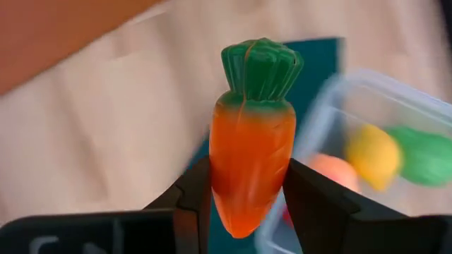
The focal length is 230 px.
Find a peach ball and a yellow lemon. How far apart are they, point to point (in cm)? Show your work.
Peach ball: at (332, 169), depth ≈ 19.5 cm
Yellow lemon: at (370, 155), depth ≈ 19.9 cm
Offset in the image plane ≈ 3.7 cm
Depth offset = 19.9 - 19.5 = 0.4 cm
Distance = sqrt(offset in the image plane^2 + depth offset^2) = sqrt(3.7^2 + 0.4^2) = 3.7 cm
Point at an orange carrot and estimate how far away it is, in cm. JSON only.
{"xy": [251, 152], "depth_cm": 8.1}
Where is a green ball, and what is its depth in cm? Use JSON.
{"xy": [418, 156], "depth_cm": 19.8}
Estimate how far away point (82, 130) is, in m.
0.25
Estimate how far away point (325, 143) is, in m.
0.24
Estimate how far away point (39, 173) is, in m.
0.26
